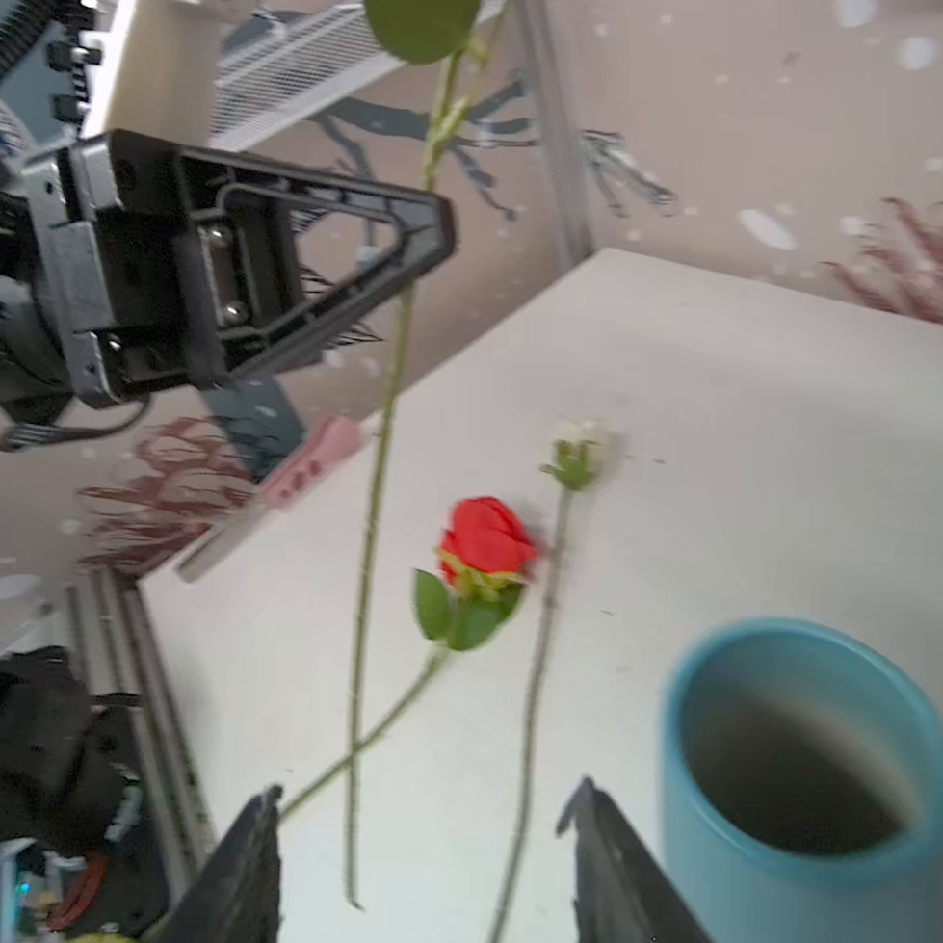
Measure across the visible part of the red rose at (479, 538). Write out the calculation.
Physical span ≈ 6.9 cm
Edges: (441, 545), (526, 531)
Span in pixels = √((526 - 441)² + (545 - 531)²) = 86 px
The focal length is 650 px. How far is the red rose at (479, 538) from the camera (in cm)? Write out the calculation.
Depth = focal length × physical span / span in pixels = 650 × 6.9 / 86 = 52.2 cm
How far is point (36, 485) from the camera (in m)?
0.689
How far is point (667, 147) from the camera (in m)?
0.735
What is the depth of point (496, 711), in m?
0.454
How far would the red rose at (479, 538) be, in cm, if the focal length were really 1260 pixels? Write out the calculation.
Depth = focal length × physical span / span in pixels = 1260 × 6.9 / 86 = 101.1 cm
